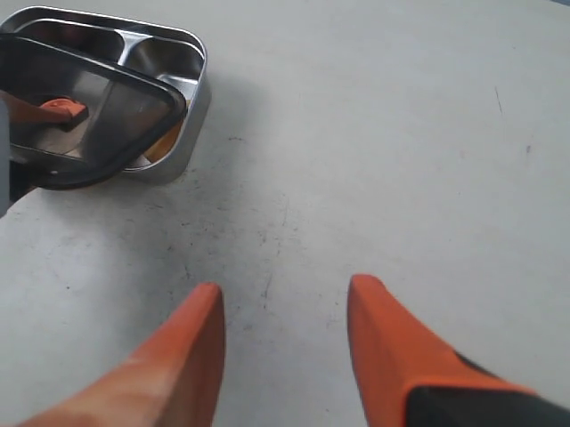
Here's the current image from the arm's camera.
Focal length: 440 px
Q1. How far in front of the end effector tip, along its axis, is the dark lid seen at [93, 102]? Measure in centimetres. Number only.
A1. 28

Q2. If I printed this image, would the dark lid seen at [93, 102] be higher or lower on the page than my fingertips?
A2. higher

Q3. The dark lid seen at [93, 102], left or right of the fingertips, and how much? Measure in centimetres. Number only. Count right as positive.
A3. -16

